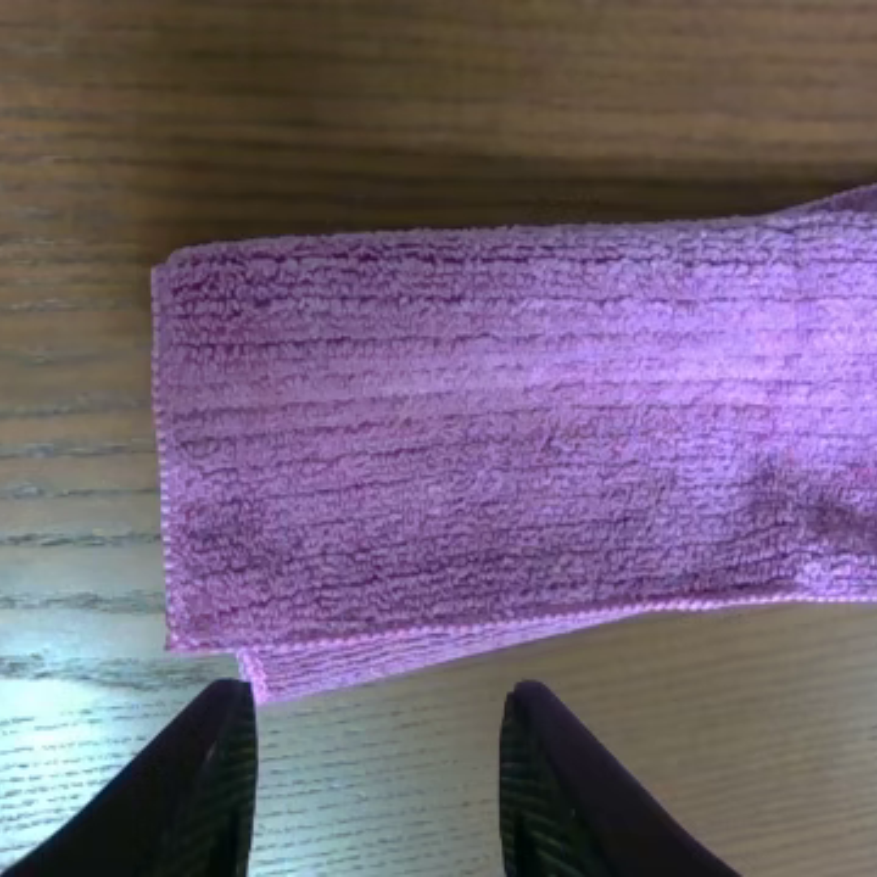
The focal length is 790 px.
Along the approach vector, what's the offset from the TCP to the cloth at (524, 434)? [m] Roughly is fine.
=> about 0.10 m
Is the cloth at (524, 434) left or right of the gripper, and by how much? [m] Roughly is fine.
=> right: 0.04 m
